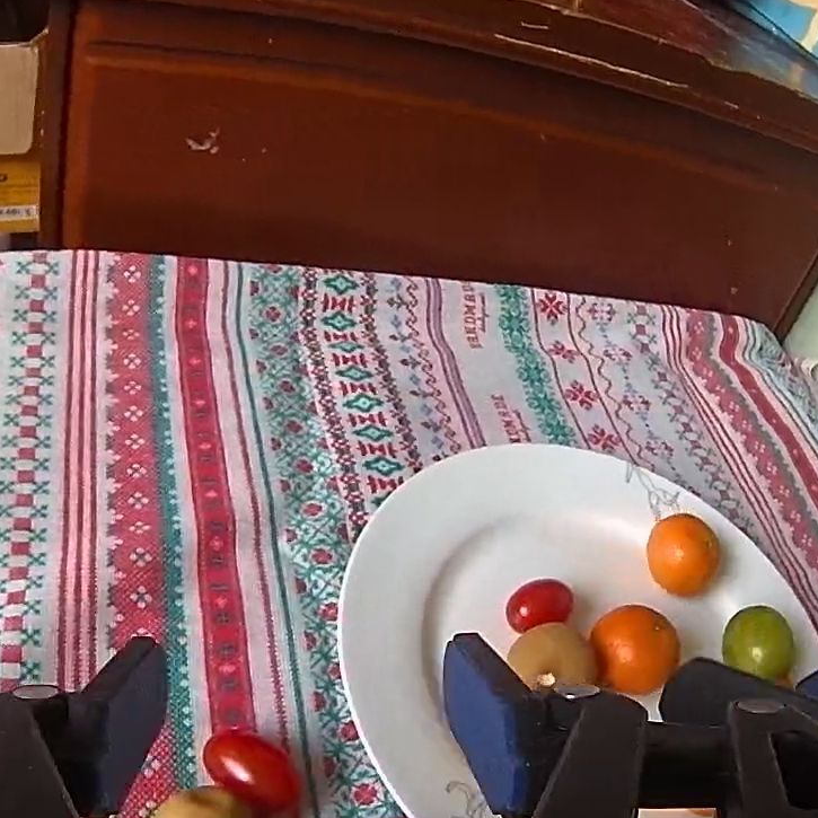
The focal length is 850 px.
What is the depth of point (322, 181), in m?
0.38
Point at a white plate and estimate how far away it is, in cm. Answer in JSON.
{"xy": [490, 520], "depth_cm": 31.8}
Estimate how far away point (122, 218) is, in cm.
37.9
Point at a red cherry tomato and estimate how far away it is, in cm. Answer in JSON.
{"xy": [246, 765], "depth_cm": 22.4}
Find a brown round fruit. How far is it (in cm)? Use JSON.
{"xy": [546, 658], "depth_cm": 25.7}
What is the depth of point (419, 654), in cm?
27.0
